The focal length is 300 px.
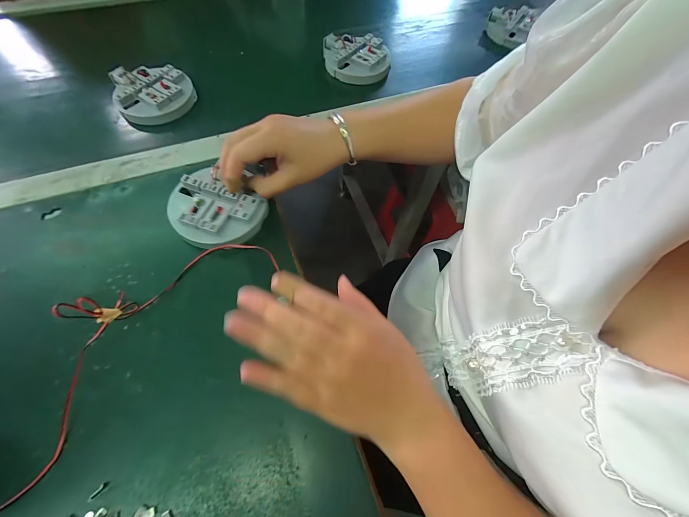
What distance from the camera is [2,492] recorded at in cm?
22.1

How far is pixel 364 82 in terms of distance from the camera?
0.46 meters

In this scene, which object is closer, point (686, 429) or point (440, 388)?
point (686, 429)

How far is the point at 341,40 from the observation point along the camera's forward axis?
469mm

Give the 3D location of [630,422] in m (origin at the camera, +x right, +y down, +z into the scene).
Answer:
(0.140, 0.080, 0.145)

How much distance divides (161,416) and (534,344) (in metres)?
0.30

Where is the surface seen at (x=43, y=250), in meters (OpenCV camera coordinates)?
(-0.314, -0.008, 0.310)

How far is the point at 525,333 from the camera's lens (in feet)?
0.68

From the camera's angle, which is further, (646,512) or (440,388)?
(440,388)

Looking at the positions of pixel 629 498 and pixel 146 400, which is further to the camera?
pixel 146 400

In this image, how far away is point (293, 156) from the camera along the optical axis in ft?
0.99

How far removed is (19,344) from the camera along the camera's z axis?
26.9 cm

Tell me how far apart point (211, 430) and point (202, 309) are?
0.356 ft

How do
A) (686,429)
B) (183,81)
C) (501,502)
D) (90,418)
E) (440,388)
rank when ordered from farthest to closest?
(183,81) → (440,388) → (90,418) → (501,502) → (686,429)

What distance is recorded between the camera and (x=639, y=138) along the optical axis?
0.17m

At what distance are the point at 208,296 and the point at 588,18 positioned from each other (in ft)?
1.19

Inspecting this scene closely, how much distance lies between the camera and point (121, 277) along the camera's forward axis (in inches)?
11.89

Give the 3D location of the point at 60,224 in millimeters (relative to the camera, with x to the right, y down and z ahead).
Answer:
(-309, -37, 323)

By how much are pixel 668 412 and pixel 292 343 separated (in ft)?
0.64

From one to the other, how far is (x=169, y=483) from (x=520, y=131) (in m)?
0.38

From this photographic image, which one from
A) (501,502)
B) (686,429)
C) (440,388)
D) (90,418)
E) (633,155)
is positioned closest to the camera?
(686,429)

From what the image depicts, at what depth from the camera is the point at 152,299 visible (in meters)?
0.29

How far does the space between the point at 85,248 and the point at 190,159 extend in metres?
0.15
